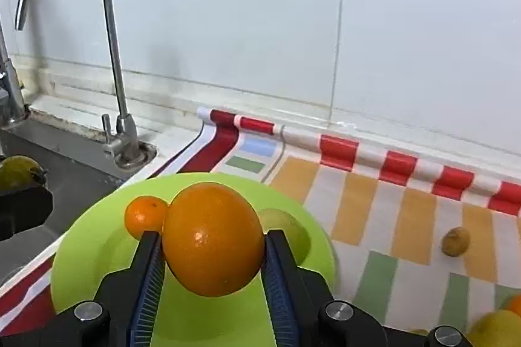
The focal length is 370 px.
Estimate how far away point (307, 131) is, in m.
0.399
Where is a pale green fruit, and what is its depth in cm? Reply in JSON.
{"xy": [272, 219], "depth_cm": 26.8}
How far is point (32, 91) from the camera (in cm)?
64.0
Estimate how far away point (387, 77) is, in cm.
34.9
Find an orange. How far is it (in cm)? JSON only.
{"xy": [212, 227], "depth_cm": 10.6}
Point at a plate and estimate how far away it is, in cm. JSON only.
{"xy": [208, 342], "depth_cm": 22.4}
